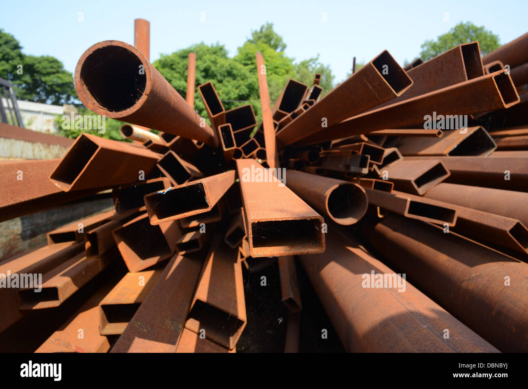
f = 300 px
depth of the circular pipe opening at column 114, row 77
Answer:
I'd say 773 millimeters.
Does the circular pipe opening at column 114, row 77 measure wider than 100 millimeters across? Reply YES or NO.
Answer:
YES
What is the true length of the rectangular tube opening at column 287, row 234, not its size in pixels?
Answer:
It's 152 millimeters long.
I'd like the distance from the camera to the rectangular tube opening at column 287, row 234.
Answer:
It's roughly 699 millimeters from the lens.
